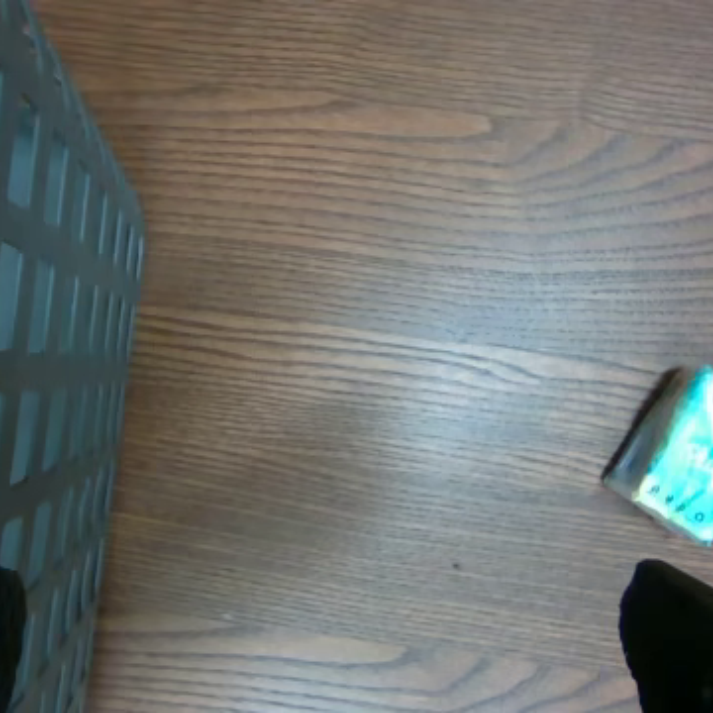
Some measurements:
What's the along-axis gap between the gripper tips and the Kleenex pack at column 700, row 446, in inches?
Still 7 in.
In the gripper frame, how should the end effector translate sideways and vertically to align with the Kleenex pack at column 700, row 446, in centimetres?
Move the gripper 18 cm to the right and 10 cm down.
